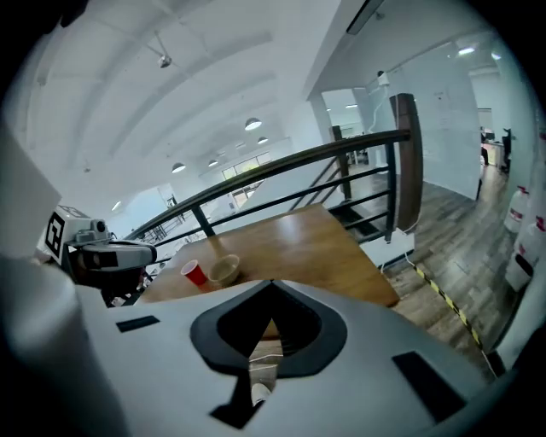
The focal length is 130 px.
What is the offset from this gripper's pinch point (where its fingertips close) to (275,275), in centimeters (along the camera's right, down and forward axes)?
(2.0, 11.6, 26.2)

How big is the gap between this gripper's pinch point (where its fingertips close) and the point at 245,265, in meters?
0.383

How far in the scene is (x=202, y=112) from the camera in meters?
3.219

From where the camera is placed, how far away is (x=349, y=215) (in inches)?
72.28

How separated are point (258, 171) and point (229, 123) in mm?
5569

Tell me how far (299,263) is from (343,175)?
2.151 m

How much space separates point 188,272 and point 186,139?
6.016 meters

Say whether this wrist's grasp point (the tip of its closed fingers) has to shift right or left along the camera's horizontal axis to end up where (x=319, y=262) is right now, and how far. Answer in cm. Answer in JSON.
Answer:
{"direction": "right", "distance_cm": 14.6}

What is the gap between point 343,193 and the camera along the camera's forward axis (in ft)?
7.043

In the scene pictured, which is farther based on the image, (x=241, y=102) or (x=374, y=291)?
(x=241, y=102)

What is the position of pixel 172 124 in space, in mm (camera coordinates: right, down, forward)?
(-3210, -3082, 3002)

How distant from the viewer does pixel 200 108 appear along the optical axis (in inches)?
118.81

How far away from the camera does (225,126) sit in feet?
15.244

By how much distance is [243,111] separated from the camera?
4045 mm

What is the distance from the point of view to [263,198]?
7.338 ft

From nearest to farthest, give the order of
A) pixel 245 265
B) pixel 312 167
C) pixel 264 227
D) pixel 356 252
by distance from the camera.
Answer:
pixel 356 252
pixel 245 265
pixel 264 227
pixel 312 167

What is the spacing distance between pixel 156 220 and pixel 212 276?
878mm

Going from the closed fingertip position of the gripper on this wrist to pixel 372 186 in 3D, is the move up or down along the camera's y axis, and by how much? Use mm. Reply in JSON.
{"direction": "up", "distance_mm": 725}

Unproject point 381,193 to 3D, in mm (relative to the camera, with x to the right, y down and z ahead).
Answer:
(814, -190, 775)

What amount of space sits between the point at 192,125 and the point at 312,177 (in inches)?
183.99

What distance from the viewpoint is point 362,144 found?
2.023ft

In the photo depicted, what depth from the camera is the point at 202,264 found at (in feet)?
1.819

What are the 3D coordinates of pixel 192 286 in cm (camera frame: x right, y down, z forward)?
(-31.6, 26.9, 43.3)

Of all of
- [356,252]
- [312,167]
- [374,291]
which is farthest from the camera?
[312,167]

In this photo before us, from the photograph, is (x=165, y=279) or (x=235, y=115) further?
(x=235, y=115)

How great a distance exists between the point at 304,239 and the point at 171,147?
629.8cm

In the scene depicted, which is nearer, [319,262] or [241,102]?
[319,262]
